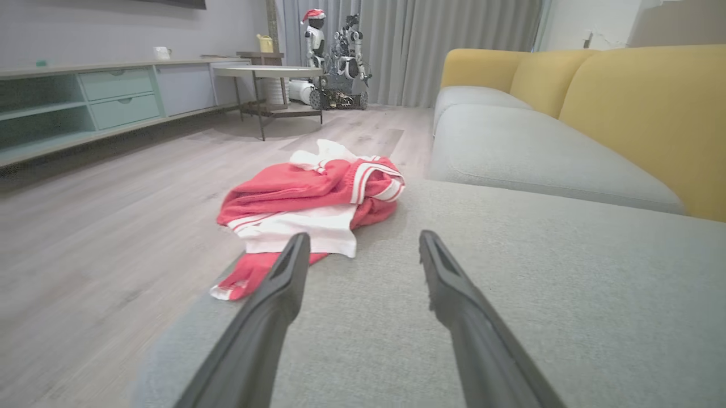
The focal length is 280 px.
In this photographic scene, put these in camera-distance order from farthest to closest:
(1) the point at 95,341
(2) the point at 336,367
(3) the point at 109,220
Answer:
(3) the point at 109,220, (1) the point at 95,341, (2) the point at 336,367

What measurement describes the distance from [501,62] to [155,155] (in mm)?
2821

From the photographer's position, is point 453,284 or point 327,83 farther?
point 327,83

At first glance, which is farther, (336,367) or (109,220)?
(109,220)

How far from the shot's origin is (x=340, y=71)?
127.42 inches

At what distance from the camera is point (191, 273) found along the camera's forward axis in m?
0.812

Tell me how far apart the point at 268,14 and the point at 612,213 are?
3636mm

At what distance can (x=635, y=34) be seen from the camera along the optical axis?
134.8 cm

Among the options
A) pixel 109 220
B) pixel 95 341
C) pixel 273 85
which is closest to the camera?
pixel 95 341

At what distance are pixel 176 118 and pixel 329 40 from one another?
235.3 centimetres

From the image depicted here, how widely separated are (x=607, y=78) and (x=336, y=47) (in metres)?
2.921

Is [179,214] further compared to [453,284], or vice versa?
[179,214]

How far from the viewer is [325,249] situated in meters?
0.311

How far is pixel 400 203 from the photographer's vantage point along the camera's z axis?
417 millimetres

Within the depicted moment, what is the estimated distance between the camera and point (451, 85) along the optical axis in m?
2.712

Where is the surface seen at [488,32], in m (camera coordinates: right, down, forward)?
(1.439, -2.112, 3.104)

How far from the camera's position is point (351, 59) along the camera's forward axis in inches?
124.39

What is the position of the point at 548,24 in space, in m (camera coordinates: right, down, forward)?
(1.795, -1.865, 2.586)

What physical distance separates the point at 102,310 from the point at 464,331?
3.126 ft

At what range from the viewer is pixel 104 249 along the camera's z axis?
0.887 metres

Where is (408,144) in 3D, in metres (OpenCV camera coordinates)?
(0.338, -0.544, 2.084)

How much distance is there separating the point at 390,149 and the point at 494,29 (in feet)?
7.887

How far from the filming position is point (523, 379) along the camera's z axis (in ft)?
0.175
